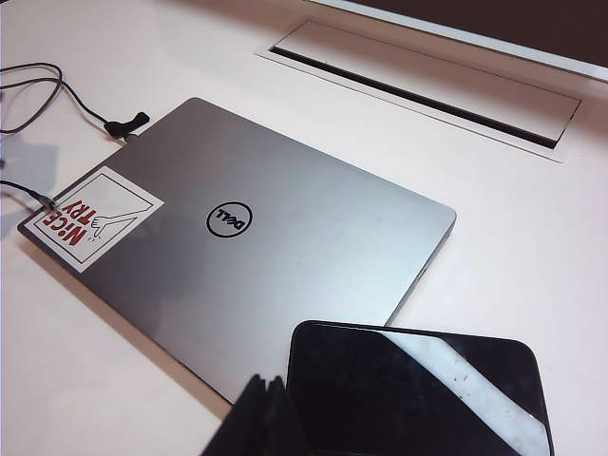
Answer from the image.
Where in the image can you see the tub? Not in the image.
How far is pixel column 400, row 170 from the phone near column 418, row 389? No need to be exact. Don't use digits. Twenty-two centimetres.
